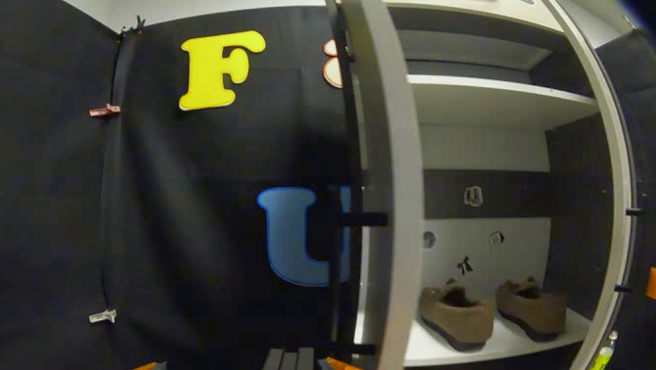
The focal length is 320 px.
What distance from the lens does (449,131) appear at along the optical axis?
68.5cm

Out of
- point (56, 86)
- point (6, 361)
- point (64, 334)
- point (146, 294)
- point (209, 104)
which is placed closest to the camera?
point (6, 361)

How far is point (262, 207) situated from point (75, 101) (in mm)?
683

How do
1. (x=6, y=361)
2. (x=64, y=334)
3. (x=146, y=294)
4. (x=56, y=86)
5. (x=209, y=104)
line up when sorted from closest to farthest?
(x=6, y=361) < (x=64, y=334) < (x=56, y=86) < (x=146, y=294) < (x=209, y=104)

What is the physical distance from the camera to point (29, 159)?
48.0 cm

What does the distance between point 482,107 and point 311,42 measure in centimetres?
68.6

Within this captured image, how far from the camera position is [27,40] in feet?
1.45

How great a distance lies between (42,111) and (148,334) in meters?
0.85

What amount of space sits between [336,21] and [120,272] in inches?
36.73

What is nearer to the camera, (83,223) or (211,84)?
(83,223)

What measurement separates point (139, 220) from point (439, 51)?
0.99 meters

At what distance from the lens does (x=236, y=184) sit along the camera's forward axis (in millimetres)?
924

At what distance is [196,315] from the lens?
85.4 centimetres

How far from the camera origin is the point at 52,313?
1.520 feet

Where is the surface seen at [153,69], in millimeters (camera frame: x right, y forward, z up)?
(-592, 936, 505)

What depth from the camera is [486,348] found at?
1.297 feet

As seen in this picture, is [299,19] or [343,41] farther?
[299,19]

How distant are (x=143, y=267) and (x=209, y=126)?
55.9 cm

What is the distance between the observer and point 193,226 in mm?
892

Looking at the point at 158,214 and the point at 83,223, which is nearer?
the point at 83,223

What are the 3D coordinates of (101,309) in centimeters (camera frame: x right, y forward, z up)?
(-63.0, 65.0, -40.4)

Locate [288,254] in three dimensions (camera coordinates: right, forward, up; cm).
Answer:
(-11.4, 92.3, -24.0)

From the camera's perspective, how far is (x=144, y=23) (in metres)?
0.98
